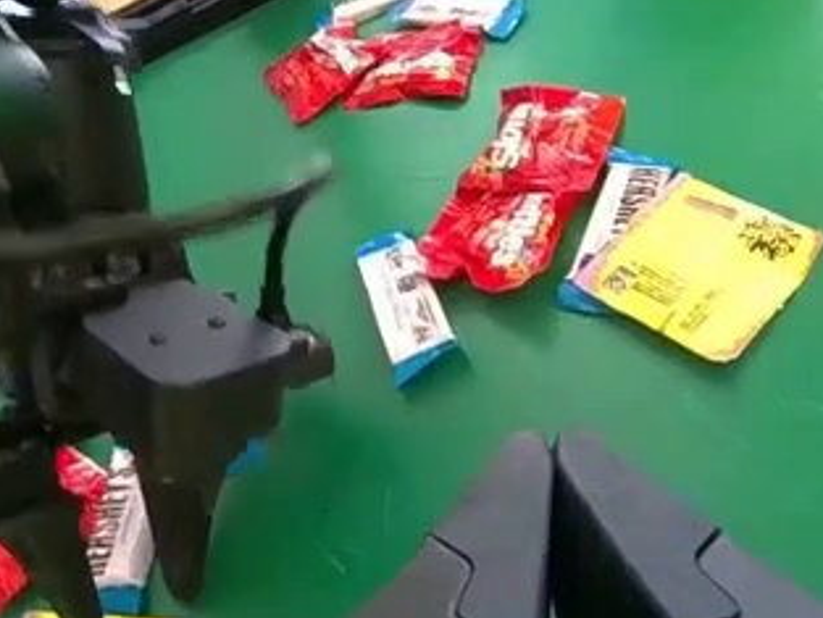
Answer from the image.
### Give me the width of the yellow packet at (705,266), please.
Roughly 0.072 m

